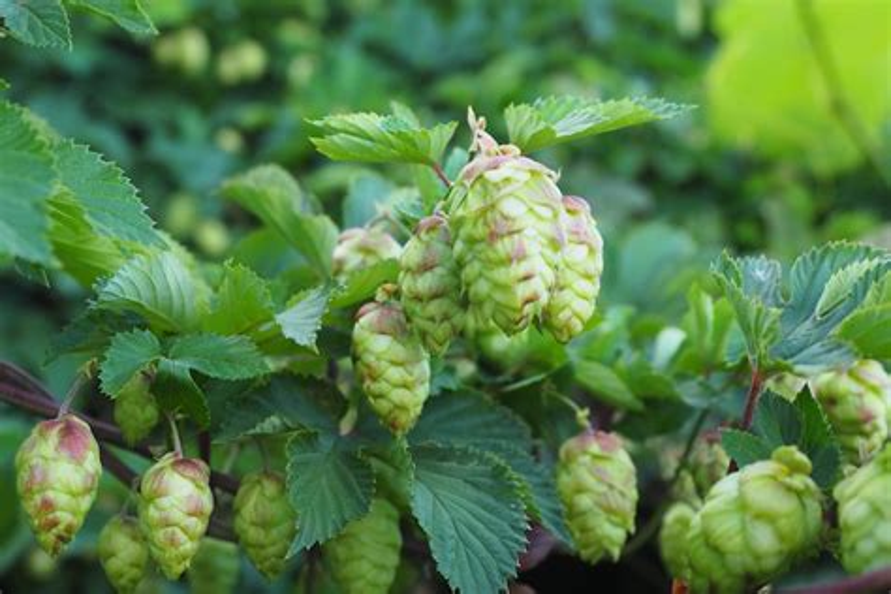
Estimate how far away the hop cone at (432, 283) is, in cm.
46.8
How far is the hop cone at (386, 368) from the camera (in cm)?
48.5
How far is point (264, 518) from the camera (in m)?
0.51
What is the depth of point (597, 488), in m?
0.54
